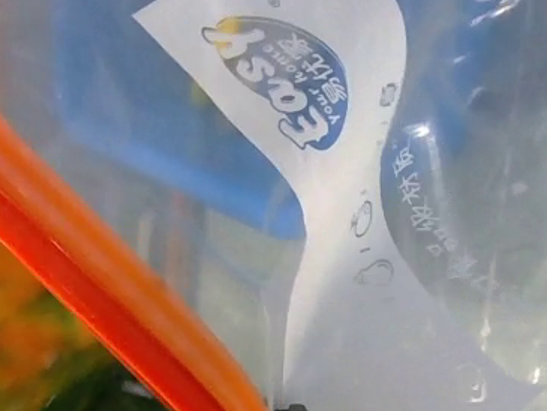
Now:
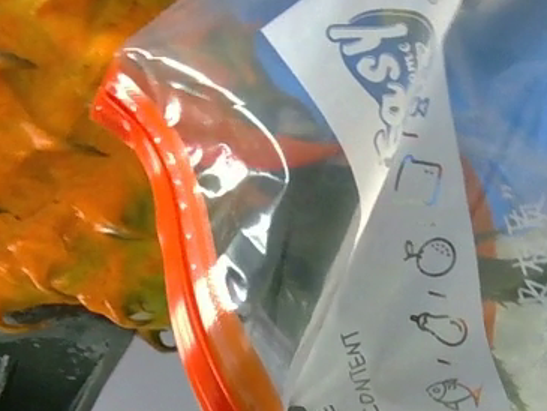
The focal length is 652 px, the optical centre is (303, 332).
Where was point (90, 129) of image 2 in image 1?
moved
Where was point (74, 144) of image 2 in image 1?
moved
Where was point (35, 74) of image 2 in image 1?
moved
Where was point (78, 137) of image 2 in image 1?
moved
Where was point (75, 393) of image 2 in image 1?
moved
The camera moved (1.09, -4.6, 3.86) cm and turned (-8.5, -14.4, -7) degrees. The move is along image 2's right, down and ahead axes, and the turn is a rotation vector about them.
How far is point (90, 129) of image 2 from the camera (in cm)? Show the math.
In image 1: it moved, so can't triangulate
Depth ≈ 12.8 cm
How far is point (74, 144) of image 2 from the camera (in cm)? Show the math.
In image 1: it moved, so can't triangulate
Depth ≈ 12.7 cm
